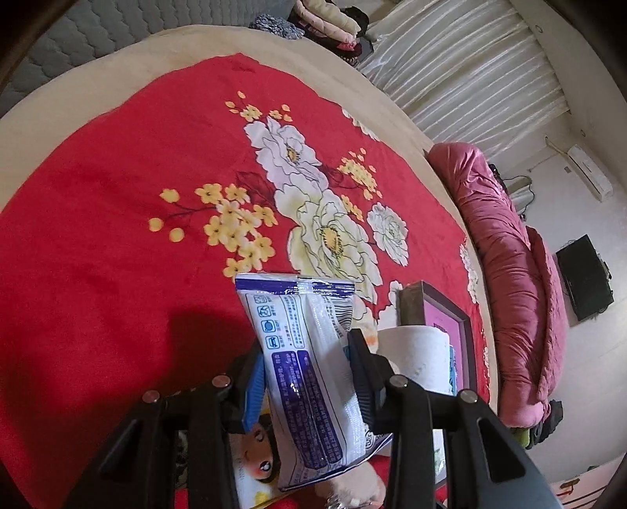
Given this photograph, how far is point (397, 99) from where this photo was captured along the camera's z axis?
6.596ft

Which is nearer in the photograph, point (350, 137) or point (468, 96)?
point (350, 137)

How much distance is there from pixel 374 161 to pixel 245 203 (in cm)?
35.0

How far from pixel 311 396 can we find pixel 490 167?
3.66 metres

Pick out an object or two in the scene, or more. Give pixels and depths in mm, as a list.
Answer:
- rolled pink quilt (513, 274): 671 mm
- red flowered blanket (117, 234): 139 mm

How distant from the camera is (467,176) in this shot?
2.766 feet

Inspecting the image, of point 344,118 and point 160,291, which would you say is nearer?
point 160,291

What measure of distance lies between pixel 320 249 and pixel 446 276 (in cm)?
37.2

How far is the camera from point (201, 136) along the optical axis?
22.2cm

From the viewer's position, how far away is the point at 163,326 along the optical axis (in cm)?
14.3

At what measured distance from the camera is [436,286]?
17.46 inches

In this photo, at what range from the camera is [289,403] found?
3.61 inches

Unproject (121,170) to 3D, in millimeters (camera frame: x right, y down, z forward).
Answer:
(-172, -94, 151)

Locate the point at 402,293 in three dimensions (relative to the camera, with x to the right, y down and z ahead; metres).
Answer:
(0.135, 0.029, 0.337)

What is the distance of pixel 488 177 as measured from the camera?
84.1cm

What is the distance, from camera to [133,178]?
0.16 meters

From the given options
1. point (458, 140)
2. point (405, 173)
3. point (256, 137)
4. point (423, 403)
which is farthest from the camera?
point (458, 140)

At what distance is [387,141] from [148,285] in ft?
2.40
